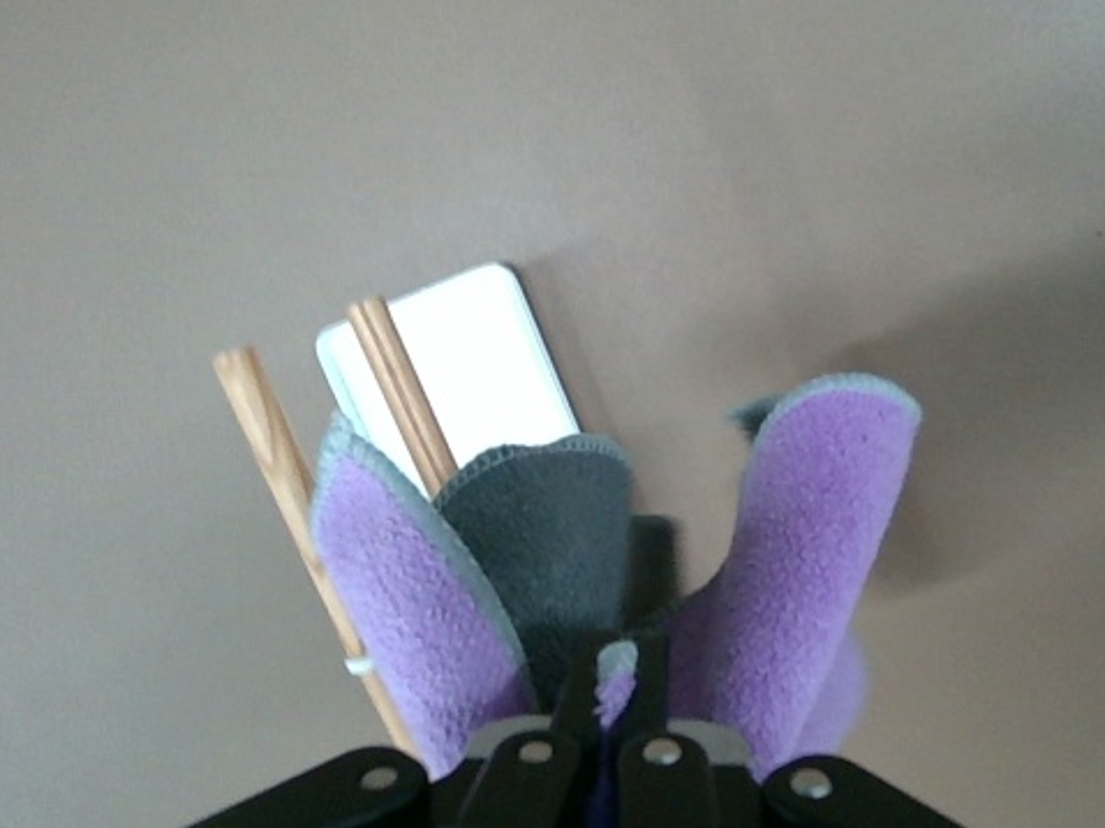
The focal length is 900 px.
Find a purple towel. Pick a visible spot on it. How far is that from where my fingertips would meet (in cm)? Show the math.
Where the fingertips would meet: pixel (621, 718), depth ≈ 16.4 cm
Purple towel: pixel (431, 623), depth ≈ 15.9 cm
Forward = object depth - fingertip depth = 15.9 - 16.4 = -0.5 cm
Right of the fingertips ≈ -3.3 cm
Down from the fingertips ≈ -1.9 cm
Straight-line distance = √(forward² + right² + down²) = √((-0.5)² + (-3.3)² + (-1.9)²) = 3.8 cm
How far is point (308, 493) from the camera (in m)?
0.316
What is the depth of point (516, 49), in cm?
39.8
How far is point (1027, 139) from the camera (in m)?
0.379
